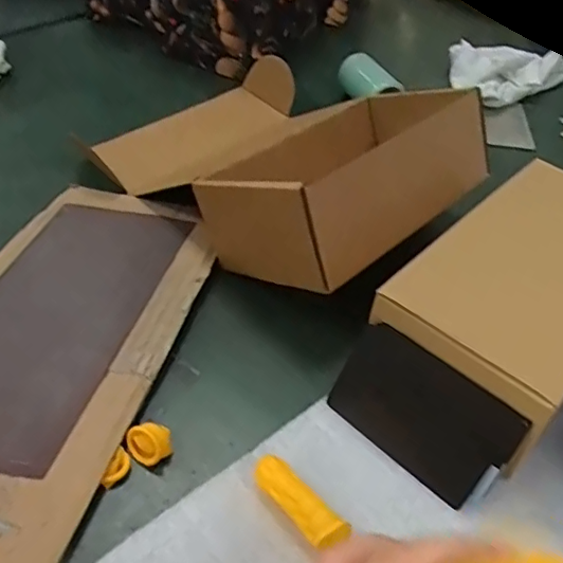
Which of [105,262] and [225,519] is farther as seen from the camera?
[105,262]

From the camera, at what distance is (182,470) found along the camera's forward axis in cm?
29.3

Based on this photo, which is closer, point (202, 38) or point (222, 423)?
point (222, 423)

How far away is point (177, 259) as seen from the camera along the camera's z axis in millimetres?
383

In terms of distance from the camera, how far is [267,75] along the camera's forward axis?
525 millimetres

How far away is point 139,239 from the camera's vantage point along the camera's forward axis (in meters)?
0.40

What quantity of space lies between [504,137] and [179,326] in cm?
35.5

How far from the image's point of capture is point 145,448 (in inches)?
11.53

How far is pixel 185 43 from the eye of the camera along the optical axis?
1.852 feet

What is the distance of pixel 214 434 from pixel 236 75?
1.222 feet

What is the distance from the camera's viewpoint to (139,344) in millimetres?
337

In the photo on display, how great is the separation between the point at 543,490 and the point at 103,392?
0.23 m

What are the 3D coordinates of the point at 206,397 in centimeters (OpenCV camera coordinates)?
(-4.1, 6.3, 32.5)

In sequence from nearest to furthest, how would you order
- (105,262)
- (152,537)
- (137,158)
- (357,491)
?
(152,537) < (357,491) < (105,262) < (137,158)

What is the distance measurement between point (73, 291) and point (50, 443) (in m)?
0.10

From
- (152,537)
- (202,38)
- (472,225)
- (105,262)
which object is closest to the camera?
(152,537)

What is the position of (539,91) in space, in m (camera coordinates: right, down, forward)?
(0.252, -0.186, 0.582)

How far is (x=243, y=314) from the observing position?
36.9cm

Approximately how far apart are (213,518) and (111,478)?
5.4 cm

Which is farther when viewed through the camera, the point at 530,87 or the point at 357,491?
the point at 530,87

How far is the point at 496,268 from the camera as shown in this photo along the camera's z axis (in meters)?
0.33

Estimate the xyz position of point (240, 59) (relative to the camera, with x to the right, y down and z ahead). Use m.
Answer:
(-0.038, -0.204, 0.548)

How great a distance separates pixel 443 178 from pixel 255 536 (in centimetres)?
24.2
